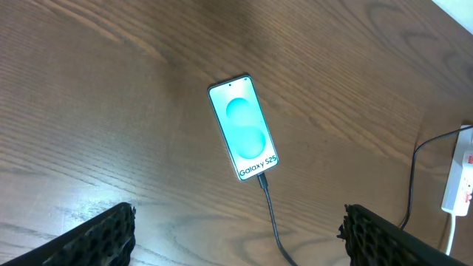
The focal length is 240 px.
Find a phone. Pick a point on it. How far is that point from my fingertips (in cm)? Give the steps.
Where the fingertips would meet: at (236, 218), depth: about 9.5 cm
Phone: at (232, 93), depth: about 34.8 cm
Ahead = object depth - fingertip depth = 34.8 - 9.5 = 25.3 cm
Right of the fingertips: about -0.8 cm
Down from the fingertips: about -9.2 cm
Straight-line distance = sqrt(ahead^2 + right^2 + down^2) = sqrt(25.3^2 + (-0.8)^2 + (-9.2)^2) = 26.9 cm
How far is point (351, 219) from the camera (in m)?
0.089
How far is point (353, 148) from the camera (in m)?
0.443
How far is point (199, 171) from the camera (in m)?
0.344
